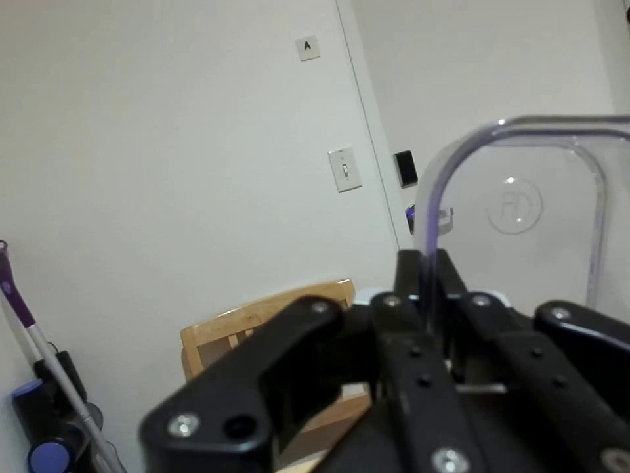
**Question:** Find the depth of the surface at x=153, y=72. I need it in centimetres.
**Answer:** Estimated at 126 centimetres.

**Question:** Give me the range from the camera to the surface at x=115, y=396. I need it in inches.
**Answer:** It's about 51 inches away.

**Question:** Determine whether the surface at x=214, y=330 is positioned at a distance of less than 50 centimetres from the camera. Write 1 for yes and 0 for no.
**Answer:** 0

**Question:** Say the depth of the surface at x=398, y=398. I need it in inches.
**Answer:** Around 3 inches.

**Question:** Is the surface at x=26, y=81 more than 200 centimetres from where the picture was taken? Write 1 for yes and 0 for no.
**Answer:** 0

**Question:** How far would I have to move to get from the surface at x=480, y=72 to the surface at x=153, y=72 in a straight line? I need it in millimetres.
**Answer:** I get 953 millimetres.

